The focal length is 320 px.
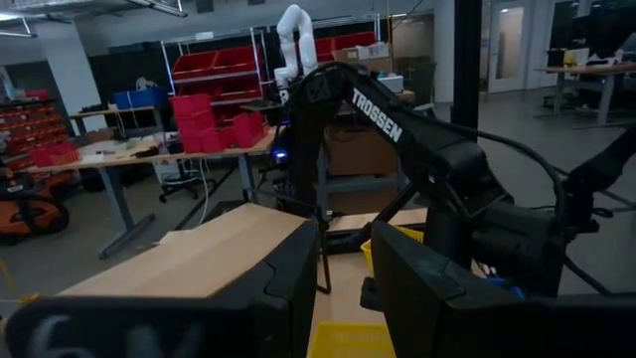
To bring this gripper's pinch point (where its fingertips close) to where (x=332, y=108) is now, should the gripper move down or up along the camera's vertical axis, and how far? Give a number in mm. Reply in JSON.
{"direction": "up", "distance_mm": 129}

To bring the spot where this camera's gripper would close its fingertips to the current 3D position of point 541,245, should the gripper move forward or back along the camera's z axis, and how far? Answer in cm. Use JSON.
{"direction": "forward", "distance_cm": 16.6}

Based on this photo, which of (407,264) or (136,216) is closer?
(407,264)

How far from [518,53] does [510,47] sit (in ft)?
0.59

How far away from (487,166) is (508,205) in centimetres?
4.9

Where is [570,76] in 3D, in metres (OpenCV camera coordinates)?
(4.041, -1.700, 5.123)

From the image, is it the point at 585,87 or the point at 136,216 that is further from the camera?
the point at 585,87

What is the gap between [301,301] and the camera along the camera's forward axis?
6.6 cm

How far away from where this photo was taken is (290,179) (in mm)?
616

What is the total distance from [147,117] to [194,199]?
1.24 m

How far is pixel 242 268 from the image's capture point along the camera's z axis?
1.448ft

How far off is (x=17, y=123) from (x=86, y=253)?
6.591 feet

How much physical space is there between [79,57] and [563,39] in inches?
303.58

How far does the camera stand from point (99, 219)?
3300mm

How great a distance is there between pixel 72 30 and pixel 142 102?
2.38 meters

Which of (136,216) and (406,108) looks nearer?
(406,108)

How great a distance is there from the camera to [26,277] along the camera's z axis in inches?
93.49

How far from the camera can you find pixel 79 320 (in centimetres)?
3.3

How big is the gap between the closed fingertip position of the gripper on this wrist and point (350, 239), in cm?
62.2

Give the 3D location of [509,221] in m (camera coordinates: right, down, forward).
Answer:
(0.177, 0.037, 0.298)

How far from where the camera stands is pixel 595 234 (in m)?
2.06

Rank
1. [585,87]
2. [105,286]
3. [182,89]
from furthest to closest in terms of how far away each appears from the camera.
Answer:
[585,87], [182,89], [105,286]

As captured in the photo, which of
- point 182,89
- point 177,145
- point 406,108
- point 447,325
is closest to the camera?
point 447,325

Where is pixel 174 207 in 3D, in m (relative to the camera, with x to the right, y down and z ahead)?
(-1.522, 0.268, 3.348)

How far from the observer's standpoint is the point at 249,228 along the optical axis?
560 millimetres

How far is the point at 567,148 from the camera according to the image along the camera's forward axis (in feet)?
11.88

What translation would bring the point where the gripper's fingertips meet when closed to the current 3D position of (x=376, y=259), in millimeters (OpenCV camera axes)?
(7, 5, -11)
